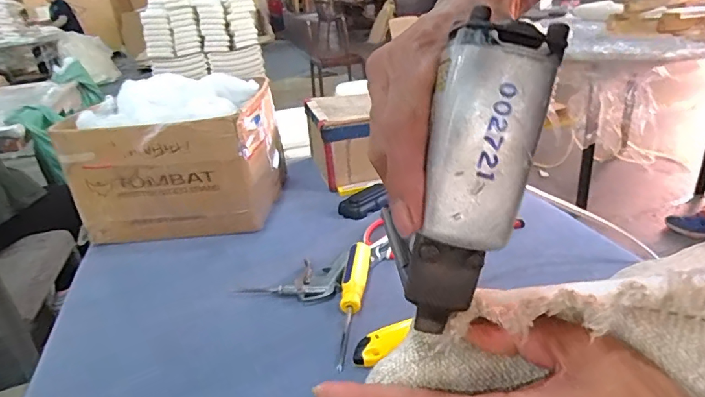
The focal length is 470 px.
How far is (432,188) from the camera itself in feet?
0.623

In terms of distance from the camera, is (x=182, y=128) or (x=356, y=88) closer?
(x=182, y=128)

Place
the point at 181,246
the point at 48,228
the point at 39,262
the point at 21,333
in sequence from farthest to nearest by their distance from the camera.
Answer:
the point at 48,228 → the point at 39,262 → the point at 21,333 → the point at 181,246

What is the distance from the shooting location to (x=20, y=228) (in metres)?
1.449

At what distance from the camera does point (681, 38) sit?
179.5 centimetres

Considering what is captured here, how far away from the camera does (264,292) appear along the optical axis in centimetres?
61.3

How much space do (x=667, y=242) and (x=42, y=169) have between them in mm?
2549

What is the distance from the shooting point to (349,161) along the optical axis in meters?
0.860

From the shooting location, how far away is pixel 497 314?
209 mm

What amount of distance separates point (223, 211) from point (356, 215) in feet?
0.702

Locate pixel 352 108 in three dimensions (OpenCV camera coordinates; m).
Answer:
(-0.001, -0.176, 0.927)

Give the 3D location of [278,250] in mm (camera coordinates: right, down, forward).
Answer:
(-114, 79, 722)

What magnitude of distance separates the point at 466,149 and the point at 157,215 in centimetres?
66.1

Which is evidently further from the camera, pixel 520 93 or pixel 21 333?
pixel 21 333

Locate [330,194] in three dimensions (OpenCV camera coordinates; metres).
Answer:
(-0.040, -0.008, 0.865)

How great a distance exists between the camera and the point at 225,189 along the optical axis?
2.362ft

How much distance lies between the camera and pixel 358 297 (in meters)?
0.571

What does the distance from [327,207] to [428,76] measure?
62.9 centimetres

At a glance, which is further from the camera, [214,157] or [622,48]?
[622,48]

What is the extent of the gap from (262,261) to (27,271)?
39.28 inches

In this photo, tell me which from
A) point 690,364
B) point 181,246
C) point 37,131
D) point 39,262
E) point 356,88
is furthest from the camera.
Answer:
point 356,88

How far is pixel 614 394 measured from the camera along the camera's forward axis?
0.186m

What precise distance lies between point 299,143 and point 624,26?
4.689 feet
